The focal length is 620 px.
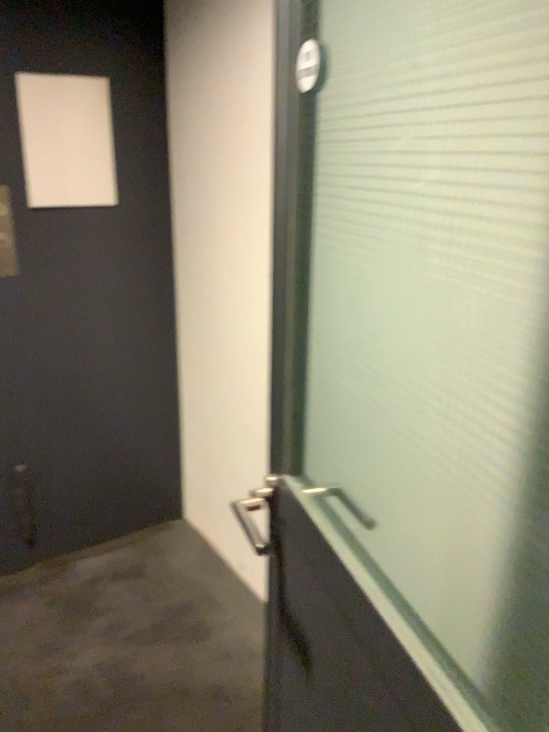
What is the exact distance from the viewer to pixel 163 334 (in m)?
2.51

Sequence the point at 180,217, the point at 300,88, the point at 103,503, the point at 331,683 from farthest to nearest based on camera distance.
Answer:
the point at 103,503, the point at 180,217, the point at 331,683, the point at 300,88

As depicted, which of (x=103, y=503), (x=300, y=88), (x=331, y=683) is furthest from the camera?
(x=103, y=503)

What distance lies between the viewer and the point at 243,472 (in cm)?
228

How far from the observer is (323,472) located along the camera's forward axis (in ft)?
3.03

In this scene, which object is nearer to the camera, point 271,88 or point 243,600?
point 271,88

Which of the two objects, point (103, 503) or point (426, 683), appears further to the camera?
point (103, 503)

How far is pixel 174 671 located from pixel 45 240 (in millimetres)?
1507

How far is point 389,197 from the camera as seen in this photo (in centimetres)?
70

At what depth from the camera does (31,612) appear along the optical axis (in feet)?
7.24

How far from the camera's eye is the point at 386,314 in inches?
27.8

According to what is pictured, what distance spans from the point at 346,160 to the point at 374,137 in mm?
46

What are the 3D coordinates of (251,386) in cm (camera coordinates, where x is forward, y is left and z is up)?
(216, 8, -10)

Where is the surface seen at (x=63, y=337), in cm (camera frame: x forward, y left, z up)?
(229, 78, 8)

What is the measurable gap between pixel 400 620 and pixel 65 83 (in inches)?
78.6

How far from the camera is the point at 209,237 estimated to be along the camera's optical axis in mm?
2127

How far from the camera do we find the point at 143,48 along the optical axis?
2129 mm

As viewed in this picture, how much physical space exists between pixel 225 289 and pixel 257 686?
128 cm

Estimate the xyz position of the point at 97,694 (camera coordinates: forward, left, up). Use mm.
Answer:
(1870, 534, -1021)

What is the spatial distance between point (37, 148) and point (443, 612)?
1.95 meters

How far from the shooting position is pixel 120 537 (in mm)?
2629

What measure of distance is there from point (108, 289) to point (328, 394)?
5.49 ft

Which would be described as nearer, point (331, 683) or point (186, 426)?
point (331, 683)
